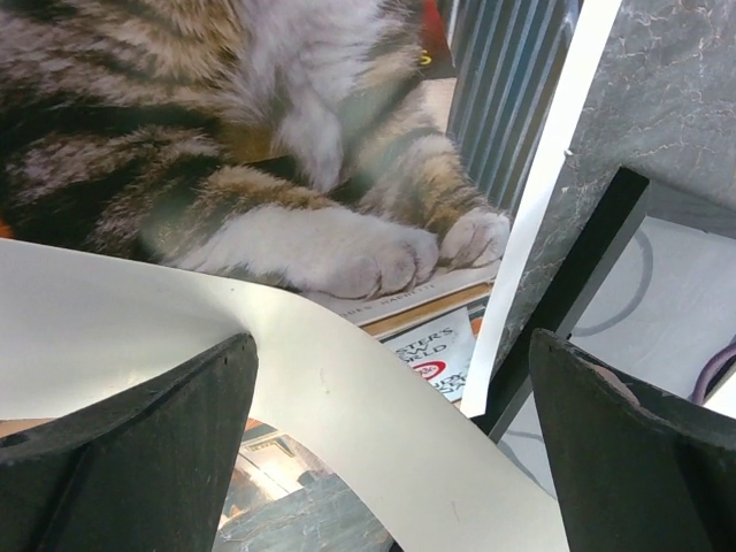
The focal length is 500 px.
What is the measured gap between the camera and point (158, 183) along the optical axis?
0.368ft

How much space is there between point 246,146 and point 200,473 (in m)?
0.07

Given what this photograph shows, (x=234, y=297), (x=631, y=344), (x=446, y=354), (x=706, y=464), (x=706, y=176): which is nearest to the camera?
(x=706, y=464)

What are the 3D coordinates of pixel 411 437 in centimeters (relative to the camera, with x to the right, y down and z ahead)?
(1.4, 5.3, 16.3)

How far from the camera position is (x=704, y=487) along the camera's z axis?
62 mm

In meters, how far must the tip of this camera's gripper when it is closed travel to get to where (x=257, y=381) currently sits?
0.05

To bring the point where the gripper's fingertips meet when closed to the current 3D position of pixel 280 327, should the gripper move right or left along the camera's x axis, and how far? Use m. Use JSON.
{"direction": "left", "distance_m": 0.033}

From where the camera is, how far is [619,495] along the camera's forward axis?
0.09 m

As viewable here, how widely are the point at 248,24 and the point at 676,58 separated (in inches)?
6.70

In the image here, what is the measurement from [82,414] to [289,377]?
0.08 metres

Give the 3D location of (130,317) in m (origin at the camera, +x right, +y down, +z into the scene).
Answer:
(-0.059, 0.010, 0.127)

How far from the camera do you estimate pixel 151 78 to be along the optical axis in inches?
3.94

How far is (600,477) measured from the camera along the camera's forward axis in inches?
3.68

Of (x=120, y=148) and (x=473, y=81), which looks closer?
(x=120, y=148)

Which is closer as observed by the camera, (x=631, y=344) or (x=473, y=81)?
(x=473, y=81)

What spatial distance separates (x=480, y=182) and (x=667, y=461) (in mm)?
113

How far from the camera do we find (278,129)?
11.9 cm

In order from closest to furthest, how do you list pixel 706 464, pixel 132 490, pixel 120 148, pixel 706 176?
1. pixel 706 464
2. pixel 132 490
3. pixel 120 148
4. pixel 706 176

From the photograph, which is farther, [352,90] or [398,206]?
[398,206]

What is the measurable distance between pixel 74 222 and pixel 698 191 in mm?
293

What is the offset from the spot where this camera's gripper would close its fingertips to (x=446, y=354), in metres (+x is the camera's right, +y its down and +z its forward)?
(0.029, 0.016, 0.070)

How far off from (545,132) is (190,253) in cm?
12.2

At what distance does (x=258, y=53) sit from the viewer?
0.11 meters

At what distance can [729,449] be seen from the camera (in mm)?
59

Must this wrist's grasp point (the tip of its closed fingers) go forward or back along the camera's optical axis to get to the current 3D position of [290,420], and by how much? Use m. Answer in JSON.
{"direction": "forward", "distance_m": 0.025}

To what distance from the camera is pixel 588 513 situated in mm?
100

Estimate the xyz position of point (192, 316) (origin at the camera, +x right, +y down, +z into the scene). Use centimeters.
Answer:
(-4.7, 1.1, 13.7)
